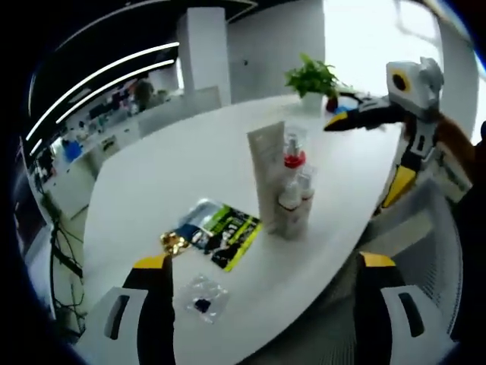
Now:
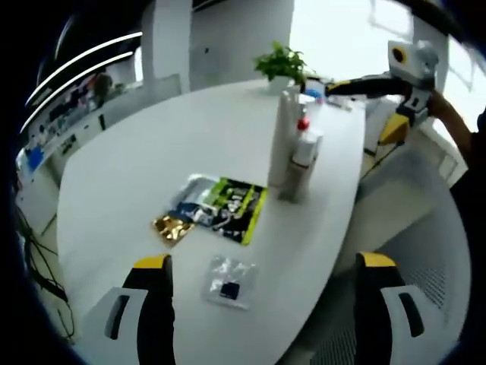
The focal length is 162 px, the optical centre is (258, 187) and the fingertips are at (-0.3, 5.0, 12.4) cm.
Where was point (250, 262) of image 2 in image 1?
[225, 288]
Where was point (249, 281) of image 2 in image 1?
[220, 303]
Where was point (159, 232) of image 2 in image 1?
[164, 245]
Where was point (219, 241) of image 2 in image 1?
[207, 263]
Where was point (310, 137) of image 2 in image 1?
[296, 177]
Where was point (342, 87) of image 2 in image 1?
[339, 121]
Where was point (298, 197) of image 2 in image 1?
[289, 234]
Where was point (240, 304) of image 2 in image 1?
[206, 318]
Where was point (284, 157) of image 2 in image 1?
[270, 197]
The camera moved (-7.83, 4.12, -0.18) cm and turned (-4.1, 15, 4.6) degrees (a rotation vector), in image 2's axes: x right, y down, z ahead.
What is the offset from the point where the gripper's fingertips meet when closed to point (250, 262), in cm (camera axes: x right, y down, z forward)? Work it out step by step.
Same point in image 1: (225, 288)
Lens distortion: large, but it has little effect on this depth
Without the rotation = (225, 288) rotated by (4.1, -15, -4.6) degrees = (188, 284)
Shift in x = 188 − 250 = -62 px
Pixels from centre = 188 − 258 = -70 px
Depth = (focal length × move right − pixels from centre × move ahead) ÷ shift = (162 × (-7.83) − (-70) × (-0.18)) ÷ (-62) = (-1268.46 − 12.6) ÷ (-62) = -1281.06 ÷ (-62) = 20.7 cm
Right of the camera ≈ -1.0 cm
Down from the camera ≈ 10.6 cm
Offset = (right, down, depth) − fingertips = (-1.0, 10.6, 20.7) − (-0.3, 5.0, 12.4) = (-0.7, 5.6, 8.3) cm
Between the fingers? no
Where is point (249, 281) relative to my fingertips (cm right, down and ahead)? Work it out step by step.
Same point in image 1: (220, 303)
Lens distortion: too large to triangulate
Estimated depth ≈ 18.0 cm
Right of the camera ≈ -1.1 cm
Down from the camera ≈ 12.0 cm
Offset = (right, down, depth) − fingertips = (-1.1, 12.0, 18.0) − (-0.3, 5.0, 12.4) = (-0.8, 7.0, 5.6) cm
Between the fingers? no
